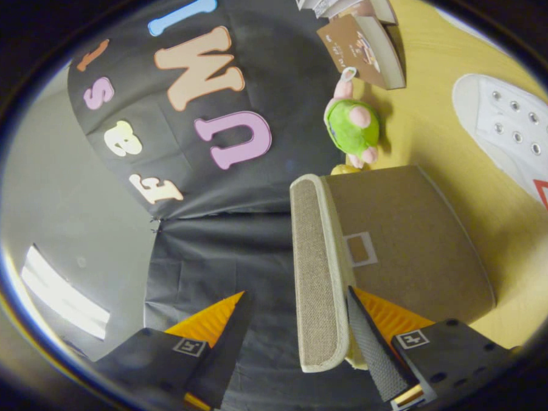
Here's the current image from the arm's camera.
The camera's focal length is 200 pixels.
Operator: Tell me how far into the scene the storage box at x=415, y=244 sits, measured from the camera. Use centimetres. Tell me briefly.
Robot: Its depth is about 16 centimetres.
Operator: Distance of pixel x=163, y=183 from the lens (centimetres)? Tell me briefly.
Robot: About 108 centimetres.
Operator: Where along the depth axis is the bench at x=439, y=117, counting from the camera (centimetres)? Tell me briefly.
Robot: Looks like 17 centimetres.
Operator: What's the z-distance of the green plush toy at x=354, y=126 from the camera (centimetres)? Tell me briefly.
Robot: 32 centimetres, roughly.
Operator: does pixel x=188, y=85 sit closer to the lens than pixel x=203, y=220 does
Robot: yes
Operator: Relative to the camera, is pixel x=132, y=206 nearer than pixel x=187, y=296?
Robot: no
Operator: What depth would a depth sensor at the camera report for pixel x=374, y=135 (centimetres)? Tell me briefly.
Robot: I'd say 33 centimetres.
